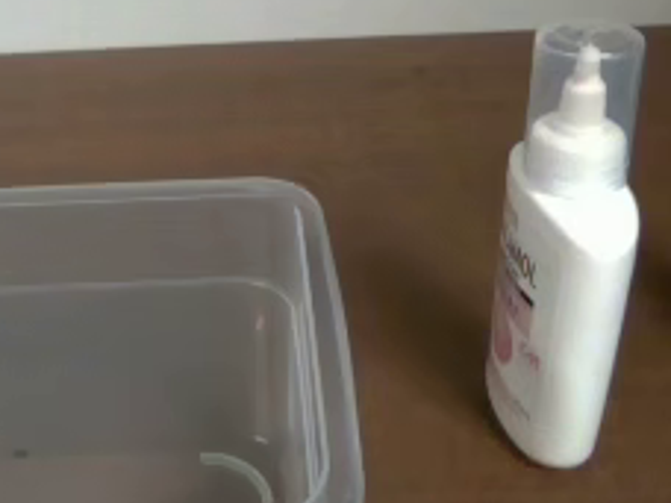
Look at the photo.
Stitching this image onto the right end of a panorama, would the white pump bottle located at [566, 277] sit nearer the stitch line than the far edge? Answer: no
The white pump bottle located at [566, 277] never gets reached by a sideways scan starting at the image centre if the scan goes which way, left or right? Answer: left
